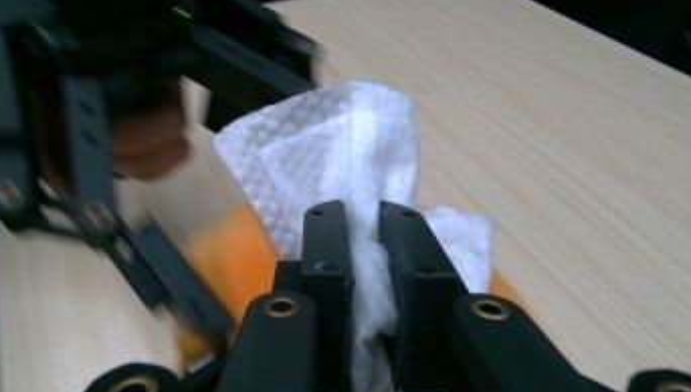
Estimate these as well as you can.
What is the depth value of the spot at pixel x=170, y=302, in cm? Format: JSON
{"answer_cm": 12}
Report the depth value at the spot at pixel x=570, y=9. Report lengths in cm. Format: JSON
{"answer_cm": 140}
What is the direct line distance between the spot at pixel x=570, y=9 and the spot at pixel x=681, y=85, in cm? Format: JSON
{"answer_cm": 114}
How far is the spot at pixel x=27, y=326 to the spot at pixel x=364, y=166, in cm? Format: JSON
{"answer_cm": 21}
